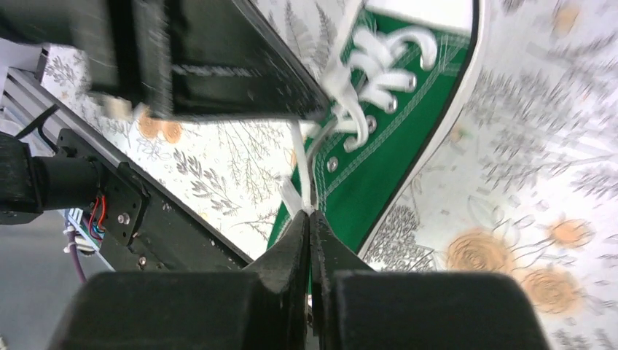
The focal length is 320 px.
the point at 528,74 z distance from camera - 20.0 cm
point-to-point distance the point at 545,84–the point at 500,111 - 2.9 cm
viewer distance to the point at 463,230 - 21.8 cm
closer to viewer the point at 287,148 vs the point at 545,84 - the point at 545,84
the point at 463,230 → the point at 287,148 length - 15.5 cm
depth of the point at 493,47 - 20.9 cm
